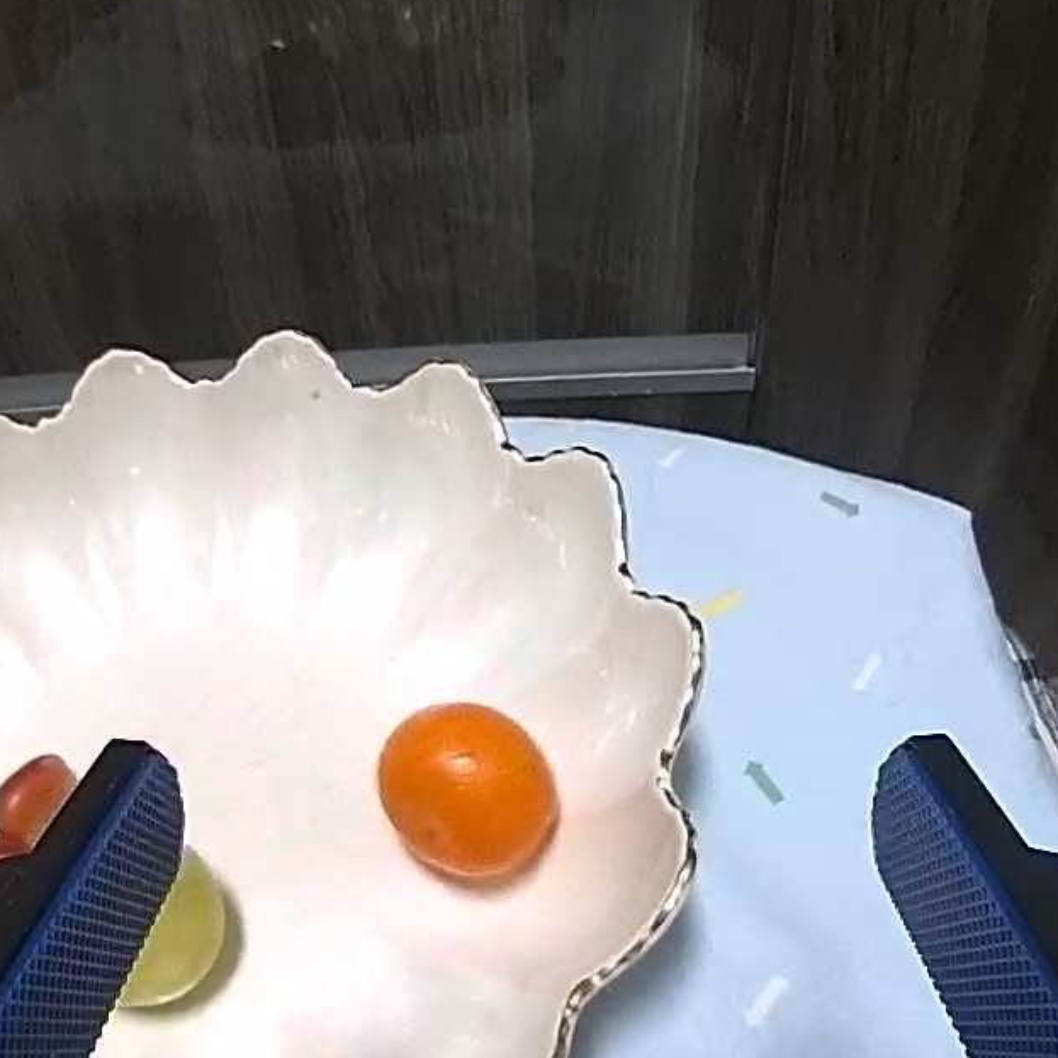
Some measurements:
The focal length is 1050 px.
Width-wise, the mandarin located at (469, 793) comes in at 4 centimeters.
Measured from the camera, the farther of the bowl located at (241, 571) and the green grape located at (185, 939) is the bowl.
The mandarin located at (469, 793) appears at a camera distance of 25 centimeters.
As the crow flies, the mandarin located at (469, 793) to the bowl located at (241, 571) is 13 centimeters.
